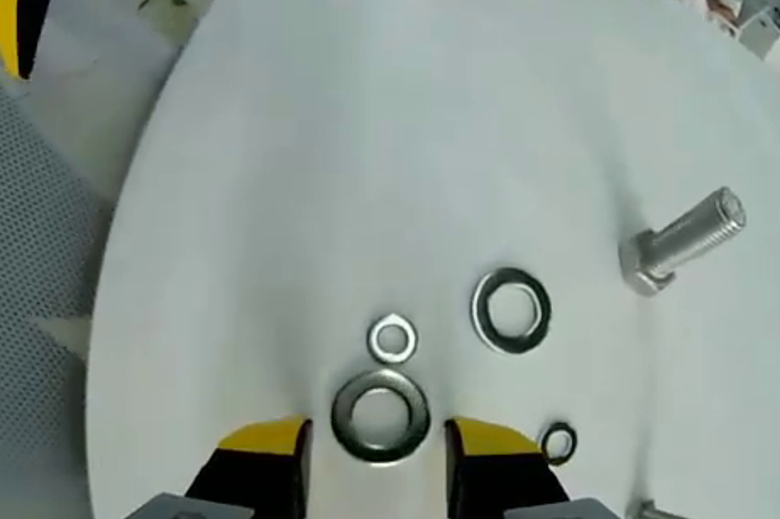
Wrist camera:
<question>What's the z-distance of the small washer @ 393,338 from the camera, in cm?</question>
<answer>roughly 13.0 centimetres</answer>
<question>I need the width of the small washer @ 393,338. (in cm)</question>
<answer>roughly 1.8 centimetres</answer>
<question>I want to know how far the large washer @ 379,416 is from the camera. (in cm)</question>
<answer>roughly 12.0 centimetres</answer>
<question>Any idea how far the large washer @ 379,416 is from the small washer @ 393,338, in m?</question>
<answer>roughly 0.029 metres</answer>
